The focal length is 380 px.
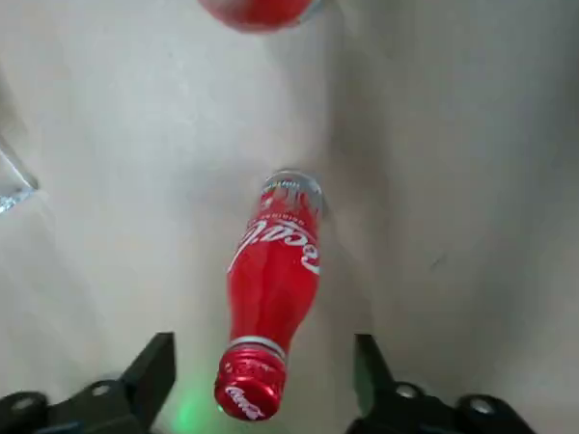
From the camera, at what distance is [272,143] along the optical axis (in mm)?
284

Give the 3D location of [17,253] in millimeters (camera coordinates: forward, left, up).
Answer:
(365, 270, -36)

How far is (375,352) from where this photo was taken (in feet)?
0.41

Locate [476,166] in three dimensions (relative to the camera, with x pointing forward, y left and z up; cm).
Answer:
(27.5, -13.7, 3.7)

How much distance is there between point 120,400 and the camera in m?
0.10

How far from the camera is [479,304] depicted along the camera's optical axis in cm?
33.1

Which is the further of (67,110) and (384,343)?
(384,343)

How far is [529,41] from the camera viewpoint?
235mm

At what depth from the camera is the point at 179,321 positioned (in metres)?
0.39

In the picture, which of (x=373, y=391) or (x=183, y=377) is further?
(x=183, y=377)

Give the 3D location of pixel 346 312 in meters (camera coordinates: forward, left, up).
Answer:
(0.353, -0.054, -0.091)

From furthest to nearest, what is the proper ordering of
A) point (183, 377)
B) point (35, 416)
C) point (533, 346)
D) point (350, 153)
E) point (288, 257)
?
point (183, 377) > point (533, 346) > point (350, 153) > point (288, 257) > point (35, 416)

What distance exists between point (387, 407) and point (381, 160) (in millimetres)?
213

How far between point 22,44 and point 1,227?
177mm

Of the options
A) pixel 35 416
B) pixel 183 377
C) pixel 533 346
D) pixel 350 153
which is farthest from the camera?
pixel 183 377

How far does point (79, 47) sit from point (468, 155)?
0.953 feet

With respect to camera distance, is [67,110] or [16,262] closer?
[67,110]

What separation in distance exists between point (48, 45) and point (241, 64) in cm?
14.2

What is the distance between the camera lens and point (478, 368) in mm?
367

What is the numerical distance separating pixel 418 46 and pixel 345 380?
1.067 ft

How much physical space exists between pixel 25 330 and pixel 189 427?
0.757ft

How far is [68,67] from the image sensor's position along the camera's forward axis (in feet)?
0.90

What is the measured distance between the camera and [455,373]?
373 millimetres
